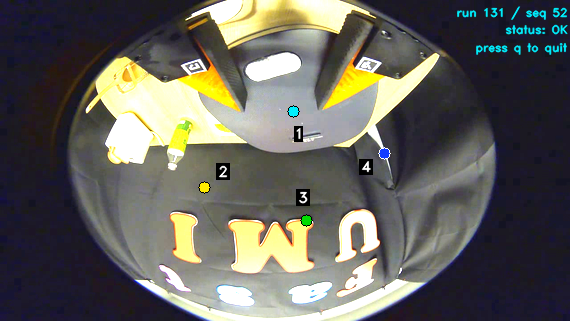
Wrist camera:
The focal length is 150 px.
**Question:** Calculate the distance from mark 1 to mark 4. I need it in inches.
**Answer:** roughly 39.9 inches

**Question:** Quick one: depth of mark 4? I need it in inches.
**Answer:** roughly 34.6 inches

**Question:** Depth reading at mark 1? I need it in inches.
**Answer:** roughly 7.2 inches

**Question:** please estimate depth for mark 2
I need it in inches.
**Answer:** roughly 21.5 inches

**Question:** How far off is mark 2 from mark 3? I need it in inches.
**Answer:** roughly 19.1 inches

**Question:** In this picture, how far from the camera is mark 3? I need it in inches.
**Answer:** roughly 22.7 inches

